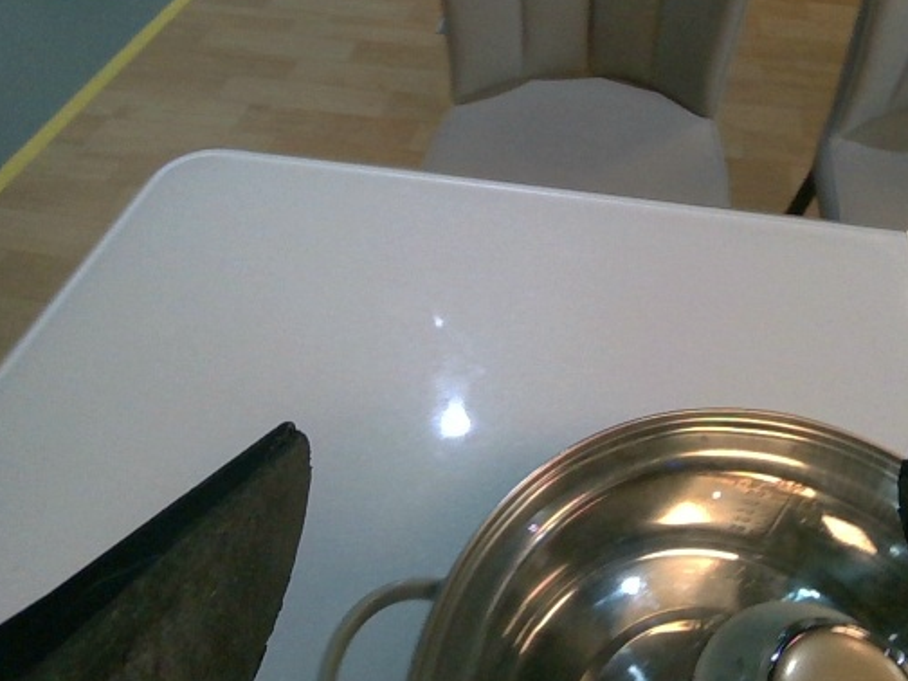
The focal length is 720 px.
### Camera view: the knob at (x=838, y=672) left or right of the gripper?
Right.

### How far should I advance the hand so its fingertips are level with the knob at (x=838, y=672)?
About 3.9 cm.

